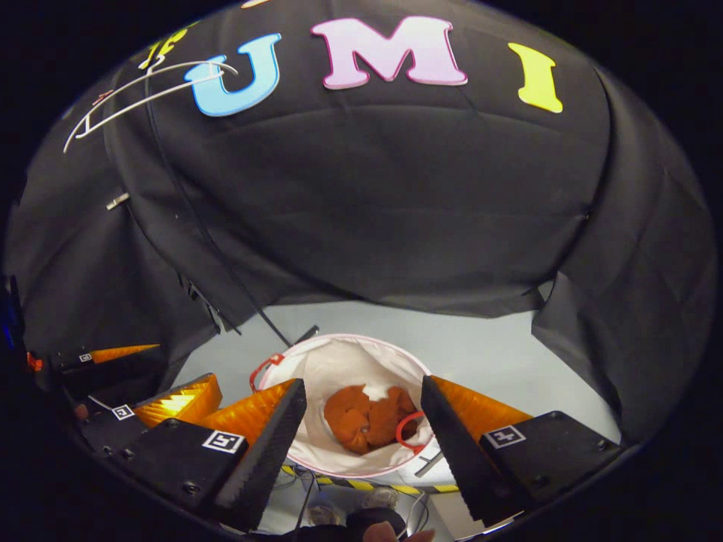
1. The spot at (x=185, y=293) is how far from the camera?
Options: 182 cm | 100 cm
100 cm
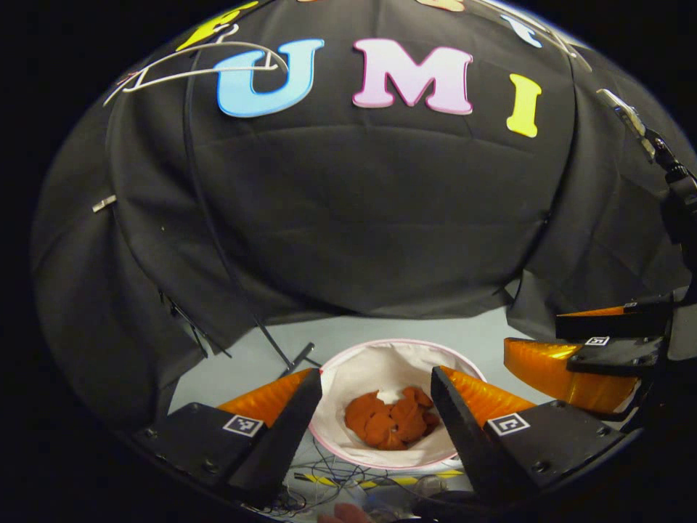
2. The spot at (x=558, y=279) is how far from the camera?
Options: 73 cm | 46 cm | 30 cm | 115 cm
73 cm
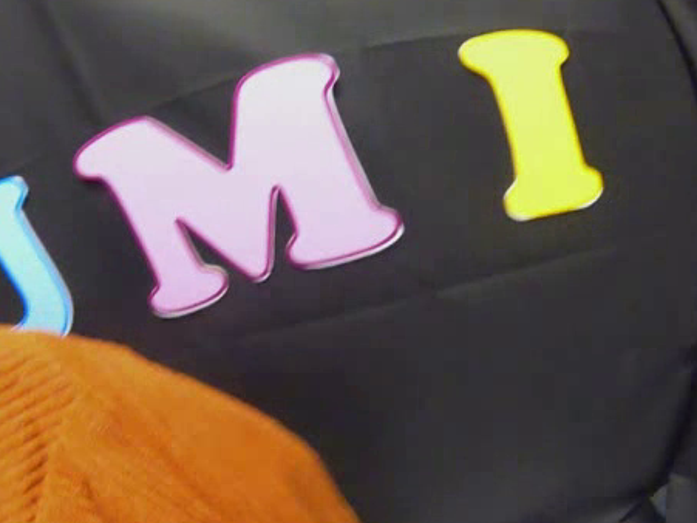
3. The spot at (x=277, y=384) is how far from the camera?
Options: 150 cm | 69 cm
69 cm
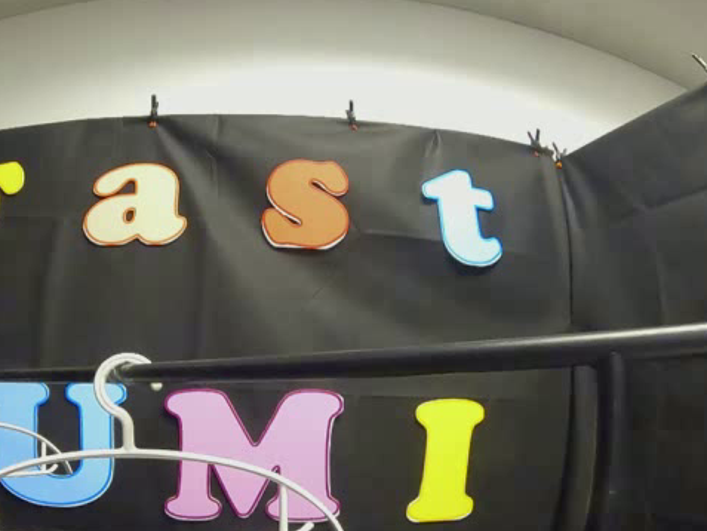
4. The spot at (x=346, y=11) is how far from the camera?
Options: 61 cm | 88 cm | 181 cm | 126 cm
181 cm
